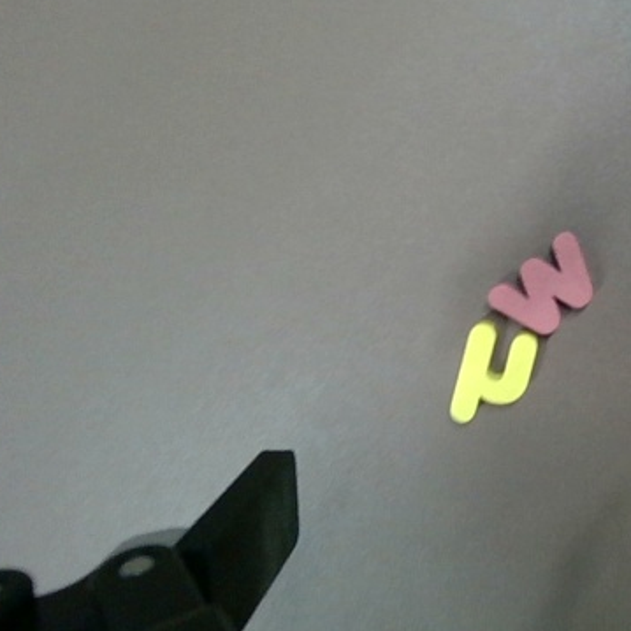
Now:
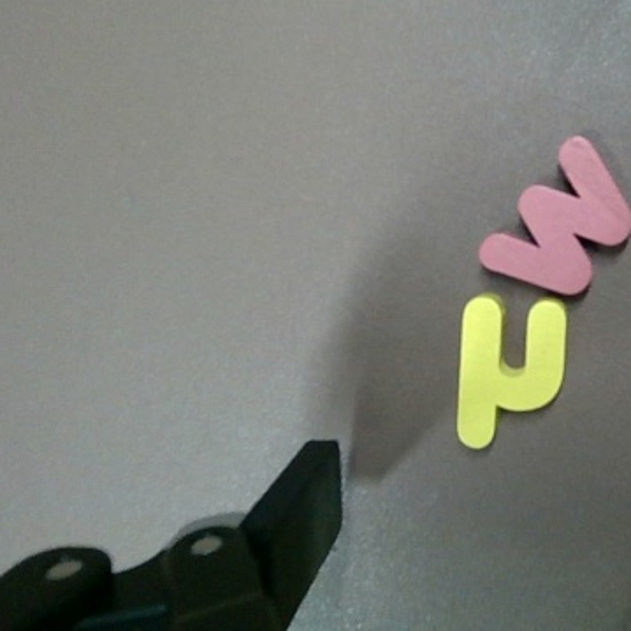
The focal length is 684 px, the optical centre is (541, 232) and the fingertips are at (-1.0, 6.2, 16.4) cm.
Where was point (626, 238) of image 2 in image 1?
[586, 303]
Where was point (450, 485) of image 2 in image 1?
[438, 445]
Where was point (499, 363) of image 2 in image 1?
[486, 369]
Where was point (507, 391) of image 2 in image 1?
[488, 388]
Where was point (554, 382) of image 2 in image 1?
[520, 388]
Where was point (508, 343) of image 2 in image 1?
[495, 357]
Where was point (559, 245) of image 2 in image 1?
[542, 300]
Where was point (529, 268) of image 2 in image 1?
[519, 311]
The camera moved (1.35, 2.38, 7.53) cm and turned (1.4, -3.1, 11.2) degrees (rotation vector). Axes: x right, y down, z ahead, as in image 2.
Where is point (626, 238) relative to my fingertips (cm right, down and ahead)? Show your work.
In image 1: (586, 303)
Lens distortion: small
With the camera's turn undone = (586, 303) rotated by (-1.4, 3.1, -11.2) degrees = (638, 306)
Shift in y = 306 − 238 = 68 px
Pixels from centre = 306 − 232 = 74 px
Depth = (focal length × move down − pixels from centre × move ahead) / shift = (684 × 2.38 − 74 × 7.53) / 68 = (1627.92 − 557.22) / 68 = 1070.7 / 68 = 15.7 cm
Right of the camera = (x − centre x) × depth / focal length = (626 − 541) × 15.7 / 684 = 2.0 cm
Down from the camera = (y − centre y) × depth / focal length = (238 − 232) × 15.7 / 684 = 0.1 cm
Offset = (right, down, depth) − fingertips = (2.0, 0.1, 15.7) − (-1.0, 6.2, 16.4) = (3.0, -6.1, -0.7) cm
Would the fingertips close on that exact spot? no
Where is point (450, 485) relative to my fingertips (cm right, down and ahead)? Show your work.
In image 1: (438, 445)
Lens distortion: small
With the camera's turn undone = (438, 445) rotated by (-1.4, 3.1, -11.2) degrees = (520, 475)
Shift in x = 520 − 450 = 70 px
Pixels from centre = 520 − 541 = -21 px
Depth = (focal length × move right − pixels from centre × move ahead) / shift = (684 × 1.35 − (-21) × 7.53) / 70 = (923.4 − (-158.13)) / 70 = 1081.53 / 70 = 15.5 cm
Right of the camera = (x − centre x) × depth / focal length = (450 − 541) × 15.5 / 684 = -2.1 cm
Down from the camera = (y − centre y) × depth / focal length = (485 − 232) × 15.5 / 684 = 5.7 cm
Offset = (right, down, depth) − fingertips = (-2.1, 5.7, 15.5) − (-1.0, 6.2, 16.4) = (-1.1, -0.5, -0.9) cm
Would the fingertips close on that exact spot? yes
